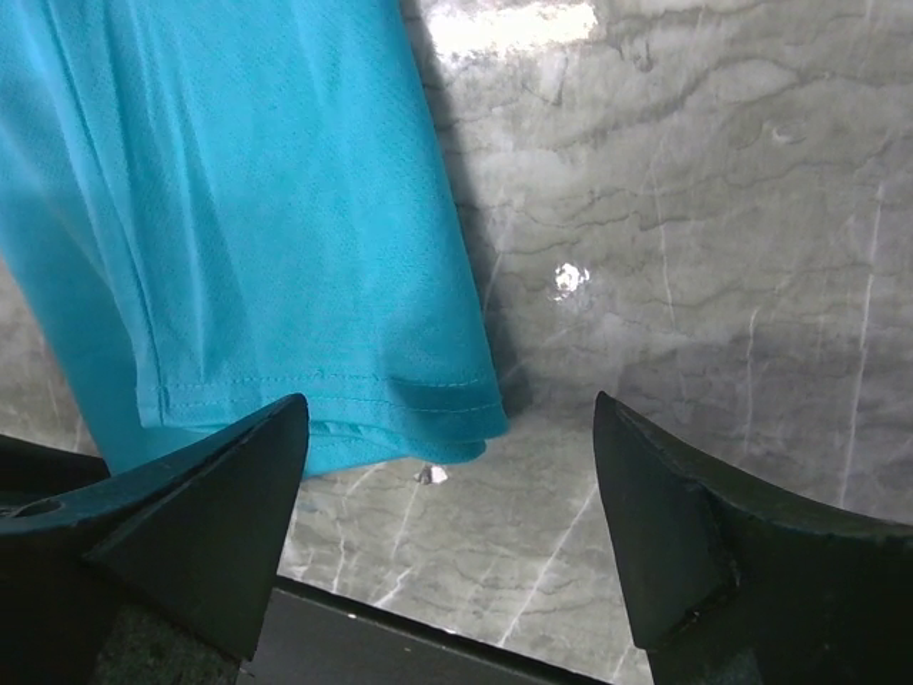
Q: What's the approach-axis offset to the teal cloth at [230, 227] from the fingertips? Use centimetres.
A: 6.4 cm
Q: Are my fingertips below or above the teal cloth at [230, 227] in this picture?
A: below
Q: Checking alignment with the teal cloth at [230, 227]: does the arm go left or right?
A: left
